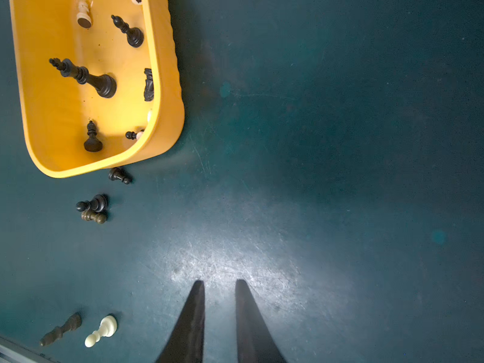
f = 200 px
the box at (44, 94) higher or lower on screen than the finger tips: higher
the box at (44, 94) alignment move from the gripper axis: left by 19.1 cm, up by 6.5 cm
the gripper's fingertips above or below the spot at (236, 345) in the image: above
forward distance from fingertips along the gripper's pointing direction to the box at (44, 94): 18.0 cm
